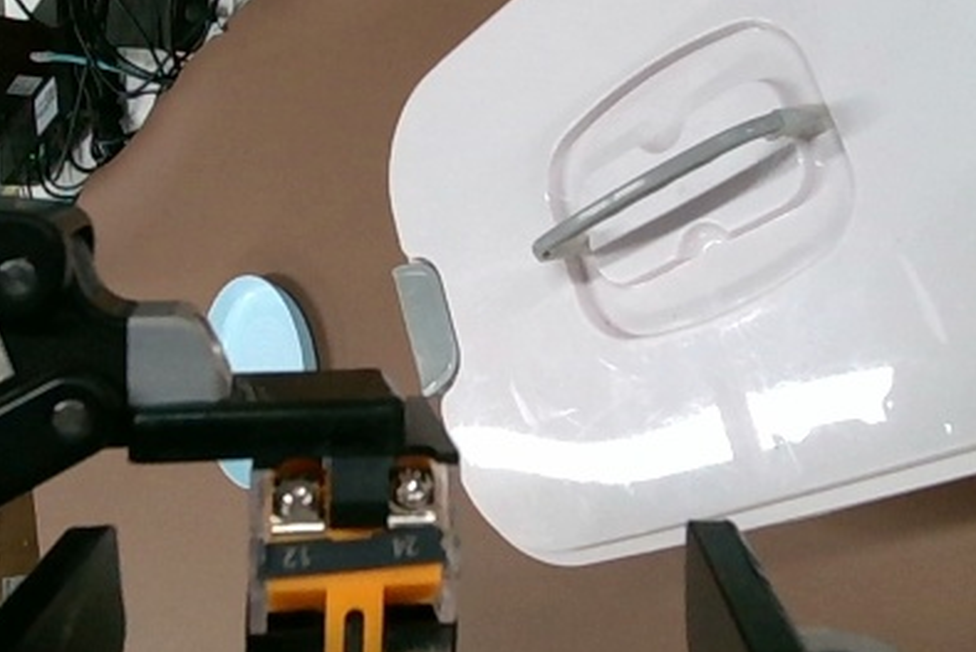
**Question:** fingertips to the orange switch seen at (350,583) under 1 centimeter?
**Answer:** No.

